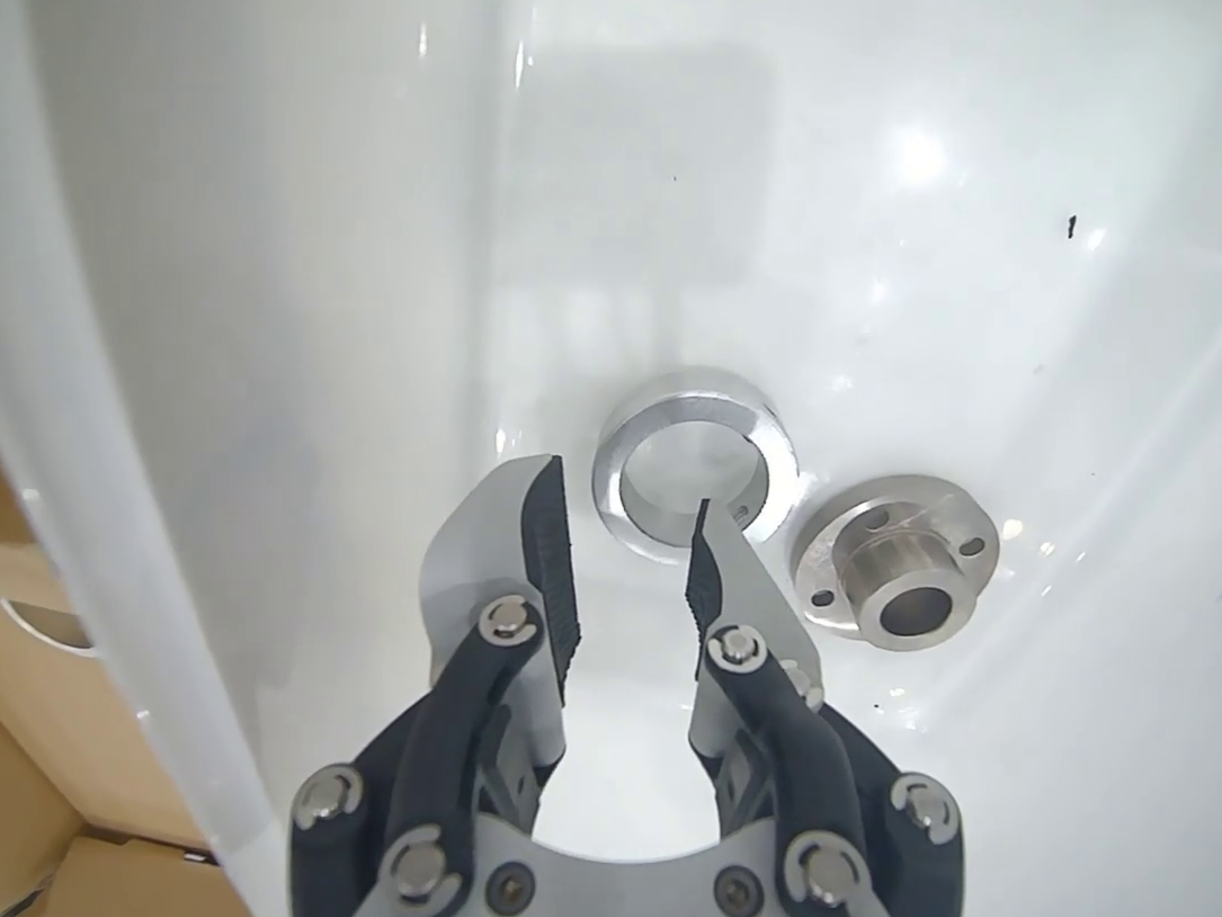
The flanged hub has a width of 4.7 cm.
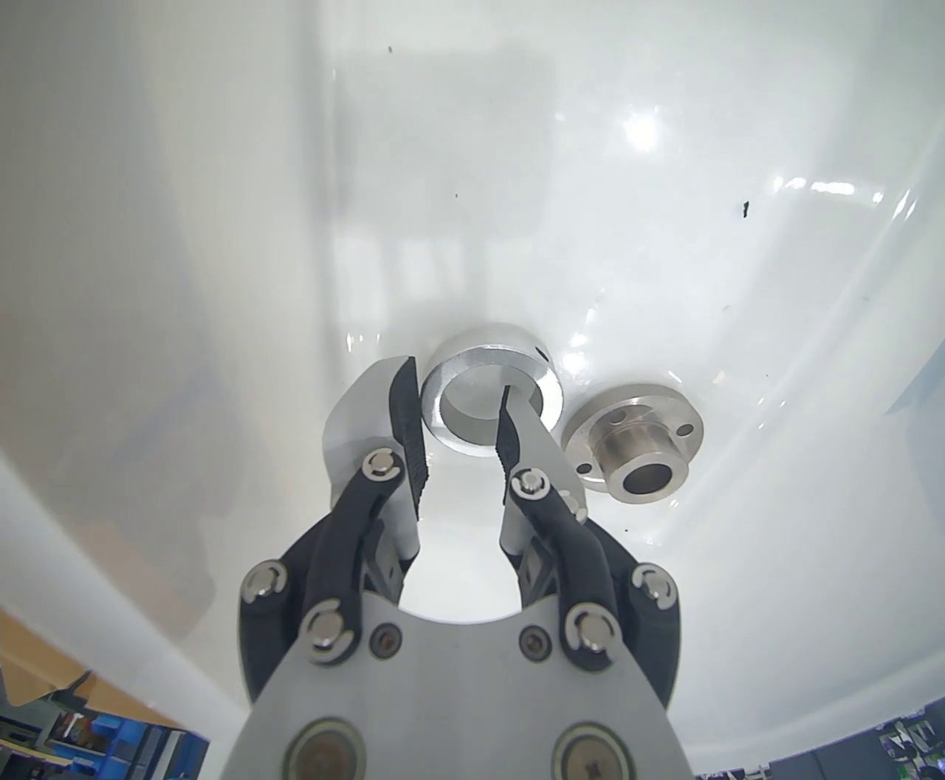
The flanged metal bushing has a width of 4.5 cm.
